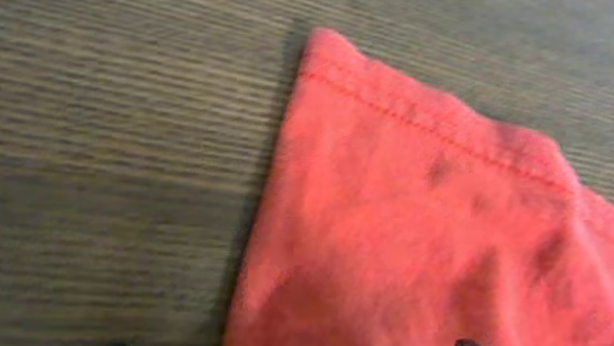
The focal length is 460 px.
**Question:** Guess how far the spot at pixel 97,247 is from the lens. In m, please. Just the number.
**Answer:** 0.11

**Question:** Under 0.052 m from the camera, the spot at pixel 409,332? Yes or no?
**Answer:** No.

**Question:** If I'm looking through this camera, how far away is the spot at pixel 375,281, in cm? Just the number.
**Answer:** 13

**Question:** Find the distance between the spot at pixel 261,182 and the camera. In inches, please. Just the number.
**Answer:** 5

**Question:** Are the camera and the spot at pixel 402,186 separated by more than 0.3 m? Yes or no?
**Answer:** No.

